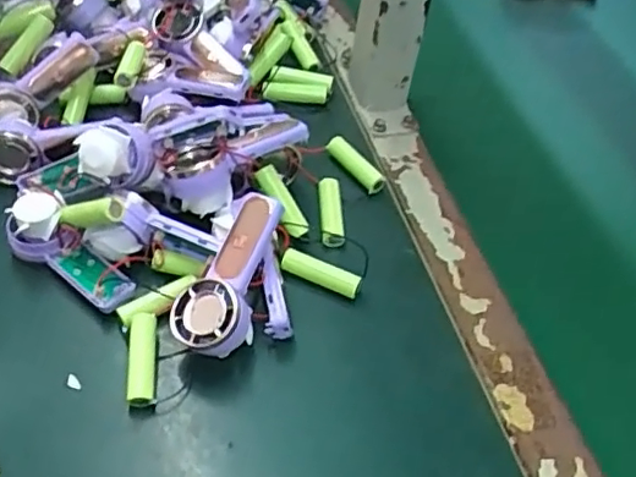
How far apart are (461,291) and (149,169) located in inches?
8.42

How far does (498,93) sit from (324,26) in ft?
0.575

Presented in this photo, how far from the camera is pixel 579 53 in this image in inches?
26.81

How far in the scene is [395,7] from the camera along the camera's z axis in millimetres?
488

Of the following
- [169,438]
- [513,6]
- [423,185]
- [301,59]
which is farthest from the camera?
[513,6]

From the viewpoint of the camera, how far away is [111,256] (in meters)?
0.420

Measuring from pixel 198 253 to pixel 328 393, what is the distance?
0.114 meters

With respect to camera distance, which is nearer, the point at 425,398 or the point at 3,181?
the point at 425,398

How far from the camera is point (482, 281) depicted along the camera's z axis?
1.445ft

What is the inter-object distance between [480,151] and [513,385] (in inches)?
12.54

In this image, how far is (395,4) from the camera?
1.595ft

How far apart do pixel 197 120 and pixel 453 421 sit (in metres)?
0.231

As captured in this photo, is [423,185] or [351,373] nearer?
[351,373]

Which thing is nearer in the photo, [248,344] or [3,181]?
[248,344]

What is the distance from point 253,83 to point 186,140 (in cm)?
13.2

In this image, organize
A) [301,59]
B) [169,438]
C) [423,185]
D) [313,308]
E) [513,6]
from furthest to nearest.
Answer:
[513,6] → [301,59] → [423,185] → [313,308] → [169,438]

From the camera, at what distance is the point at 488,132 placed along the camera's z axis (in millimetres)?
661

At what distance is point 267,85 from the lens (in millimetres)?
546

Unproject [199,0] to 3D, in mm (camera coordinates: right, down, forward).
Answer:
(-94, -190, 550)

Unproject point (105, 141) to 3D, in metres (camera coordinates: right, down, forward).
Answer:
(-0.126, -0.058, 0.407)

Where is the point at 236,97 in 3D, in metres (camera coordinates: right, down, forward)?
(-0.059, -0.103, 0.501)

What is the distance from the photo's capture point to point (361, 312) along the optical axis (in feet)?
1.402

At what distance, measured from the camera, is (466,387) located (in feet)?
1.299
